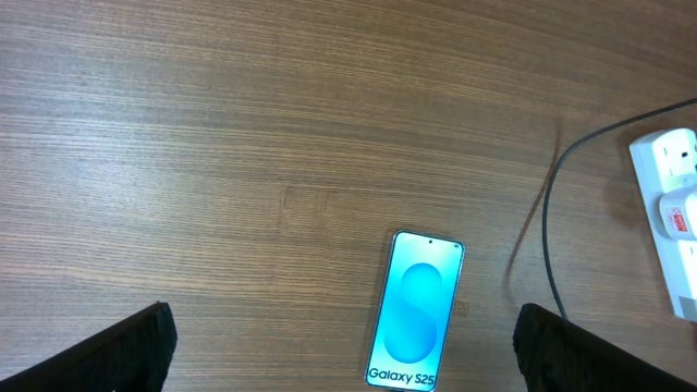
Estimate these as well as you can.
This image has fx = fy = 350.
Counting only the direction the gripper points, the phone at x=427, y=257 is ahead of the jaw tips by 0.199 m.
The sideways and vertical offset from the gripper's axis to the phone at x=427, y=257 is 0.073 m right and 0.122 m down.
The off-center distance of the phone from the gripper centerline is 0.073 m right.
